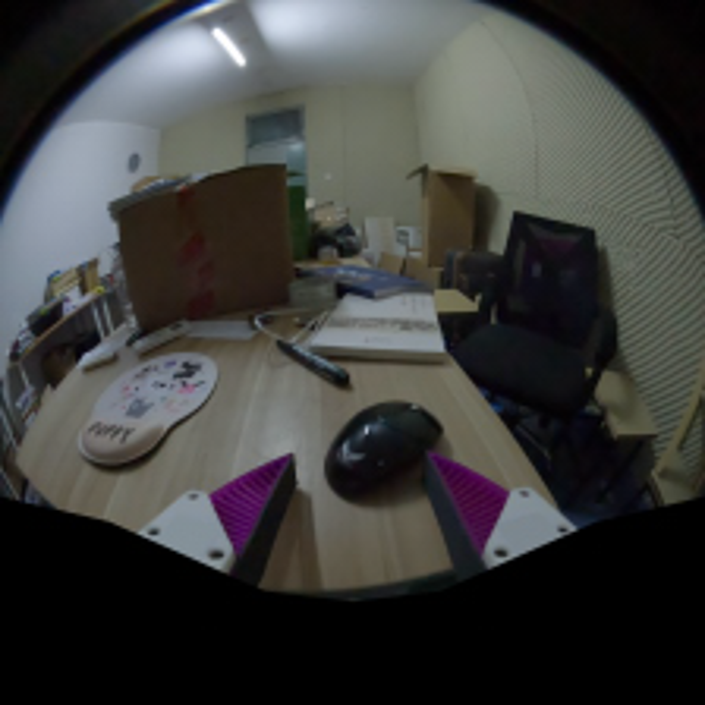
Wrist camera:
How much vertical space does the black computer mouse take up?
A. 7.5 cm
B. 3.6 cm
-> B
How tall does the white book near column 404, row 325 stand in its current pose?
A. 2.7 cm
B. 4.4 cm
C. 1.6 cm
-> C
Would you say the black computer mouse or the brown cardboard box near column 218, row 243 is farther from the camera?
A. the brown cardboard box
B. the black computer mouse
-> A
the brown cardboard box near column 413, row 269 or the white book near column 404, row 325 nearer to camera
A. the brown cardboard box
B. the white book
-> B
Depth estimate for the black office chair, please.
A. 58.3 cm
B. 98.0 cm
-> B
